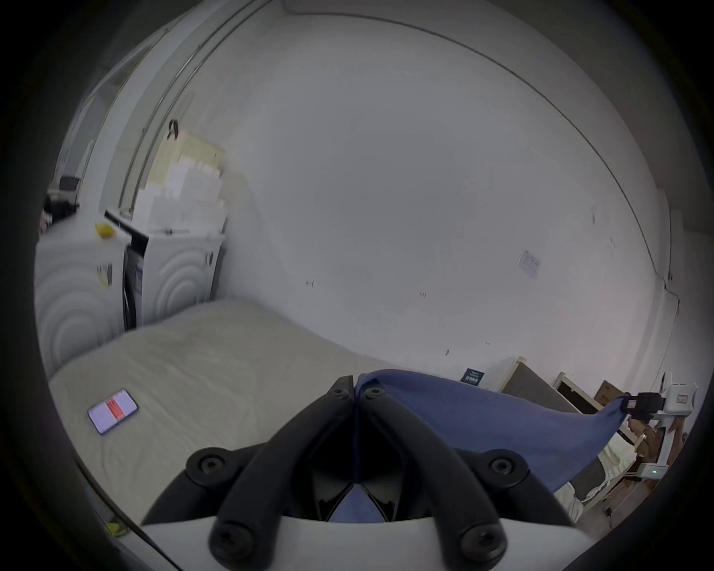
Measure how far the spot at (383,118) and the spot at (469,456) are from each other.
A) 235cm
B) 148cm
C) 93cm
B) 148cm
please estimate depth for the spot at (297,123)
A) 359cm
B) 195cm
C) 105cm
C) 105cm
What's the spatial distance between the spot at (306,191) and the spot at (297,123)?
A) 50cm
B) 80cm
A) 50cm
Report the point-to-point distance between the spot at (316,255) and the spot at (334,278).
A) 8cm
B) 4cm
C) 17cm
D) 2cm
C) 17cm
Checking: how far is the spot at (383,118) from my camera right now?
A) 51cm
B) 103cm
B) 103cm
Could you check which is nearer to the camera, the spot at (316,255) or the spot at (469,456)?
A) the spot at (469,456)
B) the spot at (316,255)
A) the spot at (469,456)
depth of the spot at (334,278)
A) 382cm
B) 122cm
C) 216cm
B) 122cm
